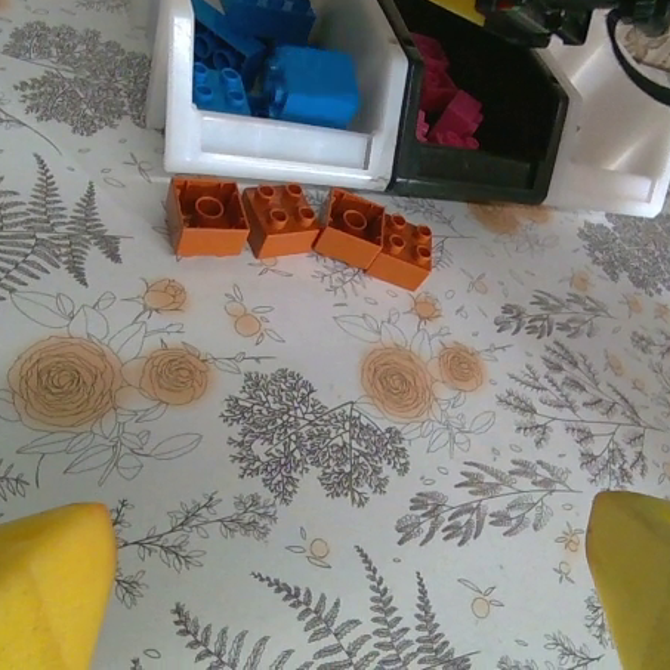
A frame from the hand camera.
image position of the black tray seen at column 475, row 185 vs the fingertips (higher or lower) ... higher
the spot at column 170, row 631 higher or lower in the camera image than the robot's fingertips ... lower
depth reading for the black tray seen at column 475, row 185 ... 348 mm
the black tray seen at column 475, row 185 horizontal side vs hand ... right
